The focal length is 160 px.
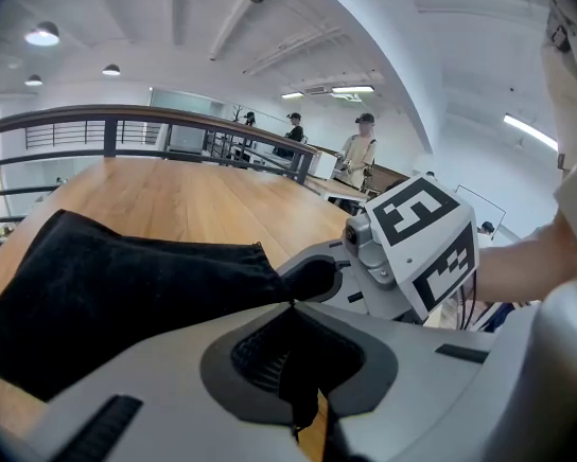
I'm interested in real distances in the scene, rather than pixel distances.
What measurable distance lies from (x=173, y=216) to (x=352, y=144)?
7.402 feet

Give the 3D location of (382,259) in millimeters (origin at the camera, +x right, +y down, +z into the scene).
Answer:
(71, 22, 112)

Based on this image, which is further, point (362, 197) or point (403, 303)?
point (362, 197)

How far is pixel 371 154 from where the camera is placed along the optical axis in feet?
5.746

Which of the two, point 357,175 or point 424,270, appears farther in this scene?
point 357,175

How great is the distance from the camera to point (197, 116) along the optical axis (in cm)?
64.3

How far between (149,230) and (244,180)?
0.469 metres

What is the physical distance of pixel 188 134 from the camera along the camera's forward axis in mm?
4832

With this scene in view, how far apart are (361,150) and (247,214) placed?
2.024 meters

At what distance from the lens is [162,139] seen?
3.471m

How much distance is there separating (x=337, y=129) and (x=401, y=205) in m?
5.523

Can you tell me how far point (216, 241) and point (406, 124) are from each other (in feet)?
16.415

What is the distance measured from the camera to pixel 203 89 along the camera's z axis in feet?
12.393

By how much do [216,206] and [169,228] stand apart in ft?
0.471

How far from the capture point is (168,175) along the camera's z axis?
446 millimetres

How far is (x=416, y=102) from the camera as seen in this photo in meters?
1.400

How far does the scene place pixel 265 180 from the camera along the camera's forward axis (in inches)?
29.22

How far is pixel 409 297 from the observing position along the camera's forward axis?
0.080 m

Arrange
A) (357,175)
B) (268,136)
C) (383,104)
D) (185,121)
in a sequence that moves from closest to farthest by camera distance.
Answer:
1. (185,121)
2. (268,136)
3. (357,175)
4. (383,104)

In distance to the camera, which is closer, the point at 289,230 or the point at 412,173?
the point at 289,230

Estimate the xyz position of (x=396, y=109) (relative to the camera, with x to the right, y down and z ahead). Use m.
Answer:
(2.850, -3.187, 3.124)

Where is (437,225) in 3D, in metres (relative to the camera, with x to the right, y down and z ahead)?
(0.090, -0.003, 0.076)

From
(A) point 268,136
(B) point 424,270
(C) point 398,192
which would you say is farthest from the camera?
(A) point 268,136
